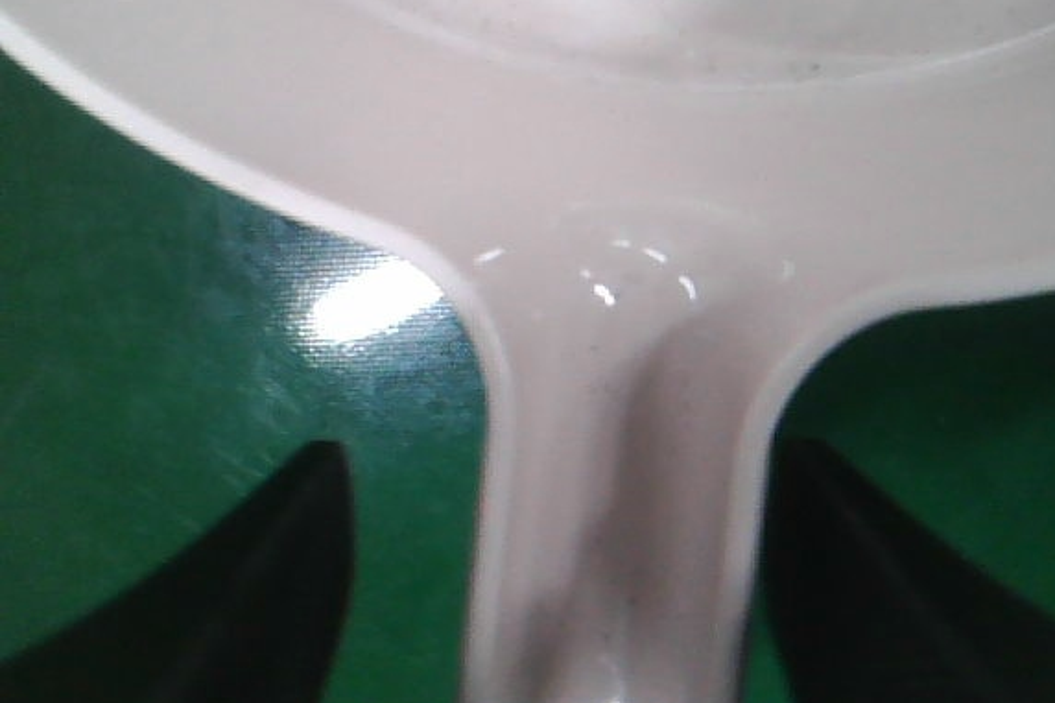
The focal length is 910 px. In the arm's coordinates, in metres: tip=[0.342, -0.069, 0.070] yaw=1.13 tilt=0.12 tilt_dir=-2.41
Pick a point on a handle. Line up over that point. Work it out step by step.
Handle: at (618, 572)
Spot straight below the gripper: (565, 501)
Gap right in the picture ≈ 0.008 m
Gap up in the picture ≈ 0.005 m (as if seen from straight overhead; perspective puts the point's pixel below the landing spot)
Picture right, in the arm's axes = (cos(yaw), sin(yaw)) = (cos(1.13), sin(1.13)) = (0.427, 0.904)
Picture up, in the arm's axes = (-sin(yaw), cos(yaw)) = (-0.904, 0.427)
Move = gap right × picture right + gap up × picture up = 0.008 × (0.427, 0.904) + 0.005 × (-0.904, 0.427) = (-0.001, 0.009) m
New position = tip + move = (0.342, -0.069) + (-0.001, 0.009) = (0.341, -0.060) m
Length of the move = √((-0.001)² + 0.009²) = 0.009 m
Lined up before moving (within 0.02 m)? 0.009 < 0.02, so yes
